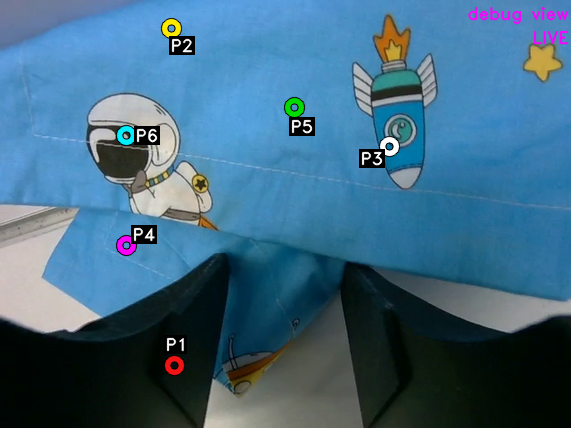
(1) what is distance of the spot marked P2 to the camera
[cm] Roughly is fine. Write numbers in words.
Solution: twelve centimetres
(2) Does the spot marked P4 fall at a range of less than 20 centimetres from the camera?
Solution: yes
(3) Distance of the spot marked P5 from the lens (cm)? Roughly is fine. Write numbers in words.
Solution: twelve centimetres
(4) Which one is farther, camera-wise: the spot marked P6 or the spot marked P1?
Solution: the spot marked P6
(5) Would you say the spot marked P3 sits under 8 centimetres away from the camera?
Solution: no
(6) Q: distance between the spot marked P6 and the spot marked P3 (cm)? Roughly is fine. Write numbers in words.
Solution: ten centimetres
